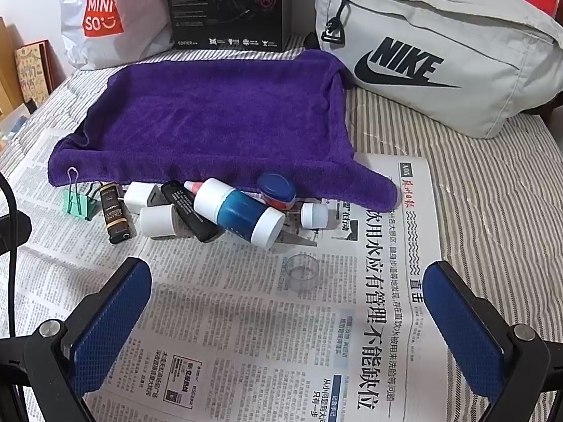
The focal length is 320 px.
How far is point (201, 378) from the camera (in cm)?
19.2
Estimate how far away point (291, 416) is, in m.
0.175
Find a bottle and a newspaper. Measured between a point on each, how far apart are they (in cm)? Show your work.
Bottle: pixel (219, 201), depth ≈ 26.4 cm
Newspaper: pixel (239, 382), depth ≈ 19.2 cm
Offset across the image ≈ 12.8 cm
Depth offset = 26.4 - 19.2 = 7.2 cm
Total distance = sqrt(offset across the image^2 + depth offset^2) = sqrt(12.8^2 + 7.2^2) = 14.7 cm
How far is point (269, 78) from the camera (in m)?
0.444
